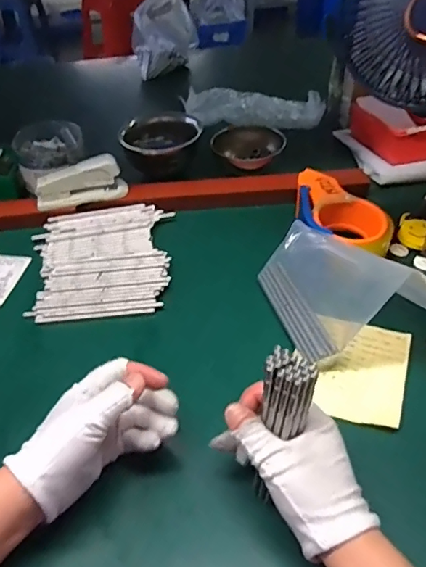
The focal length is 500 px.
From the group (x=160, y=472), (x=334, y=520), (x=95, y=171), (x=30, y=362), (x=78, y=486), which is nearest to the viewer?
(x=334, y=520)

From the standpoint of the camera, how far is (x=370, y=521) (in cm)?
34.1

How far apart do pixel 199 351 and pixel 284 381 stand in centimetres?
20.6

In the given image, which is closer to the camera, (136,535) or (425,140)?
(136,535)

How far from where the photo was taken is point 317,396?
47.5cm

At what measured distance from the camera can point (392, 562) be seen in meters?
0.33

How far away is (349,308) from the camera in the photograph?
467 millimetres

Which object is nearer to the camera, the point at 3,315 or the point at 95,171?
the point at 3,315

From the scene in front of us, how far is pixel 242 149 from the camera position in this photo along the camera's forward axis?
0.77 meters

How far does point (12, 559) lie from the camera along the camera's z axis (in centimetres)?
36.8

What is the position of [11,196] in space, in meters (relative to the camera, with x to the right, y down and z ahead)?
(-0.306, -0.133, 0.726)

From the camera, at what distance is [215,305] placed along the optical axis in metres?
0.58

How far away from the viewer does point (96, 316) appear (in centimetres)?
55.3

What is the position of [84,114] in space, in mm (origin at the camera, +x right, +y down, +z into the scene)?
(-301, -397, 1126)

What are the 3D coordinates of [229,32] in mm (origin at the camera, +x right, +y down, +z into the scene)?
(84, -1373, 2663)

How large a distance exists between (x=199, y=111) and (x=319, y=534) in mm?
717

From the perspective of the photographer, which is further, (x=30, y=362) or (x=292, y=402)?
(x=30, y=362)

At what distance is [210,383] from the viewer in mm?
511

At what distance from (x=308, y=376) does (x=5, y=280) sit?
423 mm

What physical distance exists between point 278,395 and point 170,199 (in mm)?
412

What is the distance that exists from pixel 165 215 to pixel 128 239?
0.238ft

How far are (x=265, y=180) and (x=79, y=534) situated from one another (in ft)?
1.60

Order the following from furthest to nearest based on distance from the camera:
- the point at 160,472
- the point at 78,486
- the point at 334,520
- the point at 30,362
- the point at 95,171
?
the point at 95,171 > the point at 30,362 > the point at 160,472 > the point at 78,486 > the point at 334,520
